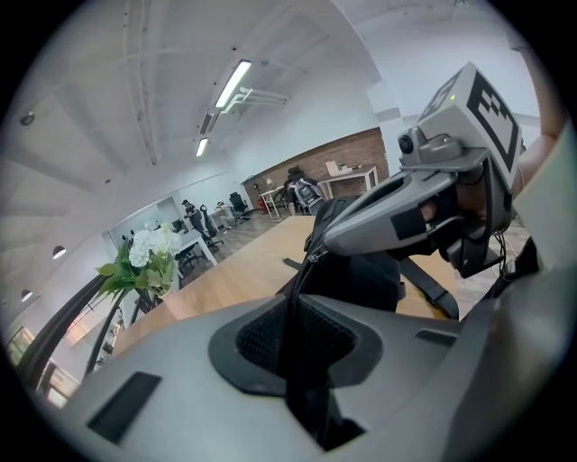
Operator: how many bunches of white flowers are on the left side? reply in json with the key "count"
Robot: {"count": 1}
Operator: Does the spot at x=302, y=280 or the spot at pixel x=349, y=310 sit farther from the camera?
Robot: the spot at x=302, y=280
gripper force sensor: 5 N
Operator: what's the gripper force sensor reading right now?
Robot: the gripper force sensor reads 5 N.
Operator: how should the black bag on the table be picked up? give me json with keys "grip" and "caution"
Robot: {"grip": "grab a strap or a thick fold of the fabric firmly", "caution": "lift slowly so loose straps don't snag on anything"}
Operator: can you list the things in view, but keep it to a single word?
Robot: office
